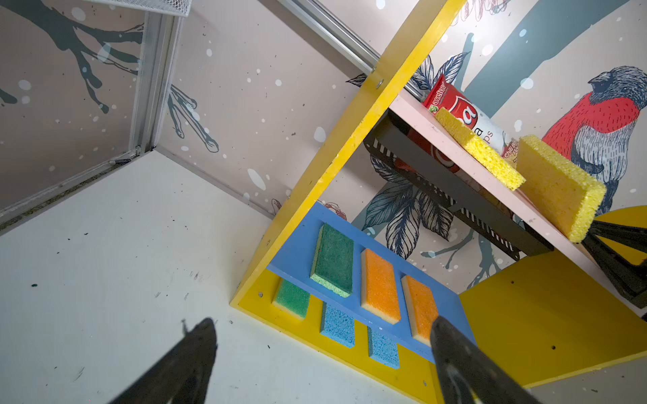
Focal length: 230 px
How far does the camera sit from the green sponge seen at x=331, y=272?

36.8 cm

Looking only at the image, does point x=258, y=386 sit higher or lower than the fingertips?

Lower

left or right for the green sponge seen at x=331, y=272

Right

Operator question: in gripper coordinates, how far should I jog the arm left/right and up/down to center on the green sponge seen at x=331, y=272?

1.9 cm right and 17.9 cm down

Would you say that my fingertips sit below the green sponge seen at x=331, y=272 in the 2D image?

Yes

